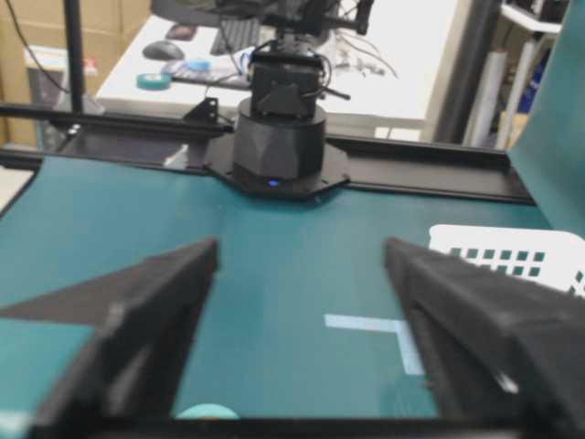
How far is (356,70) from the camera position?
1452mm

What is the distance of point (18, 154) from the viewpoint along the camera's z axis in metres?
0.810

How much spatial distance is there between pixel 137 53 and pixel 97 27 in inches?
37.92

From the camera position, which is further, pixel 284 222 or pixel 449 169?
pixel 449 169

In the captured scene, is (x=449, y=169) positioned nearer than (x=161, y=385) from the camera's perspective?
No

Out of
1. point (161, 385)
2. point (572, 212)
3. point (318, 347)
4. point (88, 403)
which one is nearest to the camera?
point (88, 403)

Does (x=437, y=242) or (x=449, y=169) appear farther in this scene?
(x=449, y=169)

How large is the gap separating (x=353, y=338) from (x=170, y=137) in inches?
19.55

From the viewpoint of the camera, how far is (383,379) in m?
0.520

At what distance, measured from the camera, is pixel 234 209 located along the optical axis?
0.746m

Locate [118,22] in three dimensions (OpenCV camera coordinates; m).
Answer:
(-0.640, -0.772, 2.225)

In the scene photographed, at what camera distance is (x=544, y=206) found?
0.822m

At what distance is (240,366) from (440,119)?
2159 mm

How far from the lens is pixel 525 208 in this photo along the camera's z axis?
83.9 centimetres

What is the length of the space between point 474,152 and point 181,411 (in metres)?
0.683

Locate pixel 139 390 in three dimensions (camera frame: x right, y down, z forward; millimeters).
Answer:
(-30, 33, 120)

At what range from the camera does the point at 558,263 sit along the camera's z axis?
0.524 m

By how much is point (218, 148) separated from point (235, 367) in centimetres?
41.1

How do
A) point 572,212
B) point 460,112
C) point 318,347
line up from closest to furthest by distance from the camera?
point 318,347
point 572,212
point 460,112

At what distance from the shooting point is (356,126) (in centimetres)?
120.8

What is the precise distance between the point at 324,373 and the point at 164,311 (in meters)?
0.425

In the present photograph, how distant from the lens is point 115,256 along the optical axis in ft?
2.081

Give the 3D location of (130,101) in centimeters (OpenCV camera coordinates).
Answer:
(-30.8, -24.7, 115.1)
